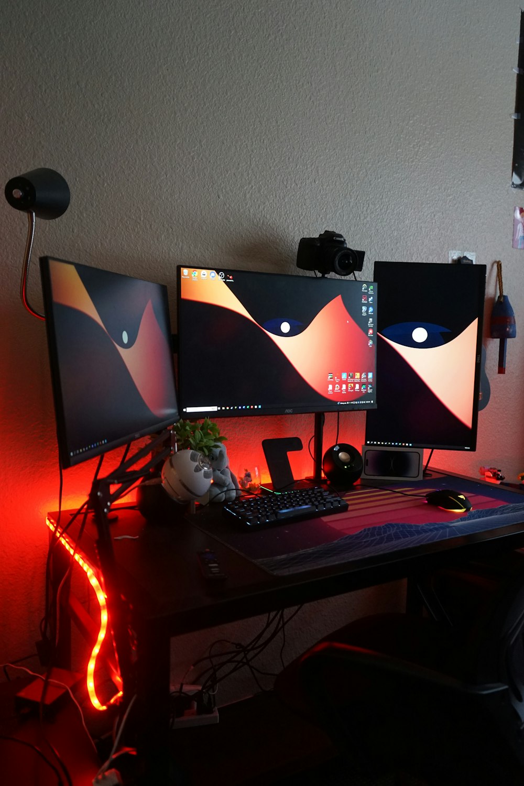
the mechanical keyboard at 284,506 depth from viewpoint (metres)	1.68
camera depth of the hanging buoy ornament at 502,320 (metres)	2.47
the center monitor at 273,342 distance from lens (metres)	1.92
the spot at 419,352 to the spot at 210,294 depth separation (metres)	0.30
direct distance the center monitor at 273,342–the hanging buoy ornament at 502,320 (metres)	0.95
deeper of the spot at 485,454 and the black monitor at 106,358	spot at 485,454
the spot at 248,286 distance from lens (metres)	1.88
